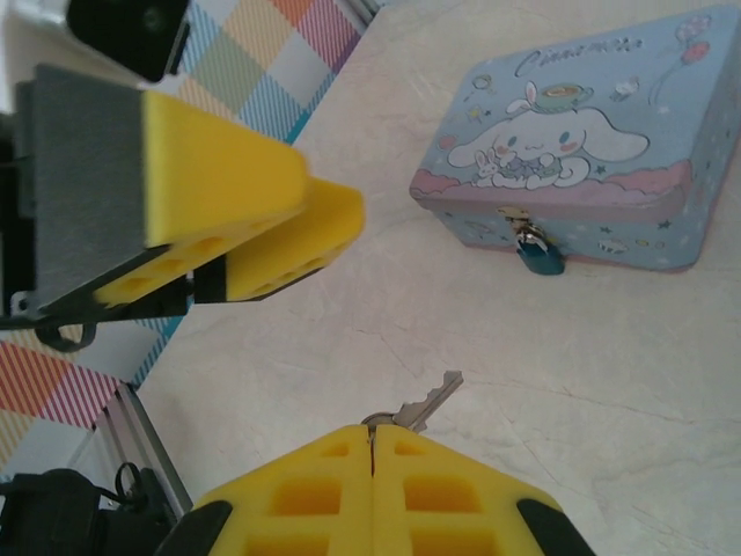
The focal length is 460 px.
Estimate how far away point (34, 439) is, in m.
0.638
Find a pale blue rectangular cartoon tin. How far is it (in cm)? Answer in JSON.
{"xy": [587, 147], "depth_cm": 25.3}
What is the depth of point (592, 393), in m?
0.263
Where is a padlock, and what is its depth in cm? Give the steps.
Location: (538, 254)
Edge pixels: (523, 261), (548, 241)
Size in the image = √((548 − 523)² + (261 − 241)²) = 32 px
Real size ≈ 2.2 cm
Depth = focal length × real size ÷ size in the image = 460 × 2.2 ÷ 32 = 31.6 cm
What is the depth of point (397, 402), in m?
0.348
